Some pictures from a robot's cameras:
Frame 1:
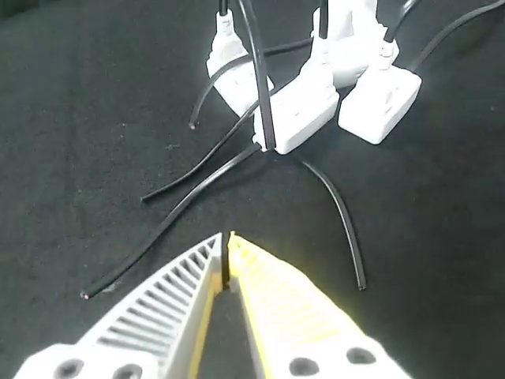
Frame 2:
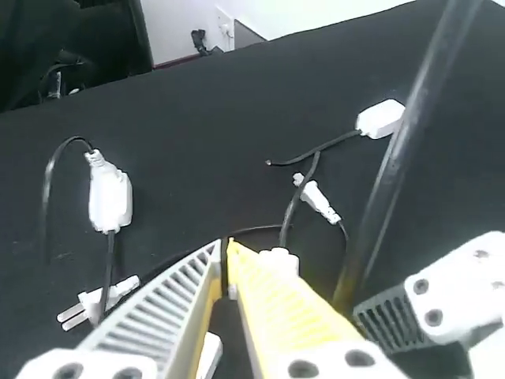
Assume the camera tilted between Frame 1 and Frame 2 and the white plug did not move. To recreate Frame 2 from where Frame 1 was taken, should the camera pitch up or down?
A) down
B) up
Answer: B
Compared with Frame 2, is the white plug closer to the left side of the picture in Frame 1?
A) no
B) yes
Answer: A
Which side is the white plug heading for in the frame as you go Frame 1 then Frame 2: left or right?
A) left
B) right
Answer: A
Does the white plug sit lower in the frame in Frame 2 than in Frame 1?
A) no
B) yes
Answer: B
